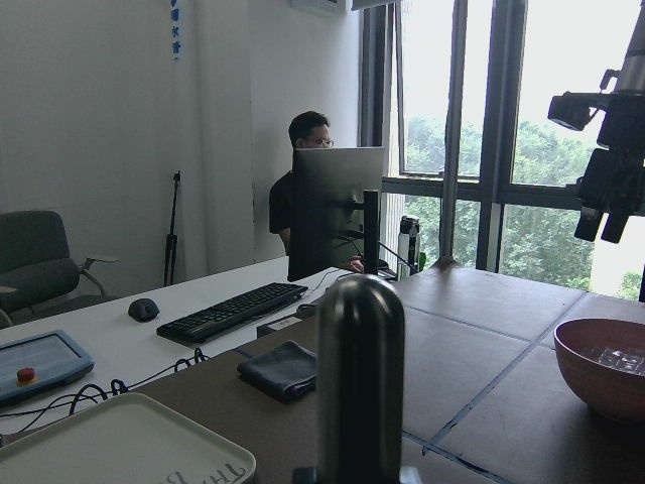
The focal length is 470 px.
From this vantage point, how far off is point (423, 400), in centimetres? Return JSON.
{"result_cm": 69.4}
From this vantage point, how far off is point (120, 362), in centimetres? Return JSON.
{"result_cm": 102.8}
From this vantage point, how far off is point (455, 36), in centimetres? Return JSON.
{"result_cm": 127.6}
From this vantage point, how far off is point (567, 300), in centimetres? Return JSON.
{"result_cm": 111.9}
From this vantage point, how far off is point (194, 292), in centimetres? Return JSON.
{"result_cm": 149.1}
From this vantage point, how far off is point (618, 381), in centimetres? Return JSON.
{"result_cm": 58.0}
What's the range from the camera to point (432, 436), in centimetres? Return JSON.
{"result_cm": 61.0}
